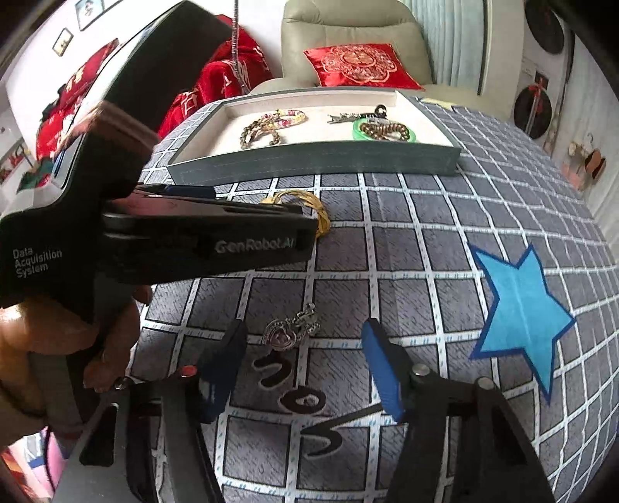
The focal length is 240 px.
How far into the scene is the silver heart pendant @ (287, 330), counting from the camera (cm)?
approximately 12.9 cm
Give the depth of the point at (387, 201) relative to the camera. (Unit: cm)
approximately 18.1 cm
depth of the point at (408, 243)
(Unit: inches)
approximately 6.1 in
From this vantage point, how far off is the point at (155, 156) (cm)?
approximately 29.1 cm
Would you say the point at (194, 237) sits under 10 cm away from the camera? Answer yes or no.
yes
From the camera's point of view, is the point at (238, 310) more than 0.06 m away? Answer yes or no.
yes
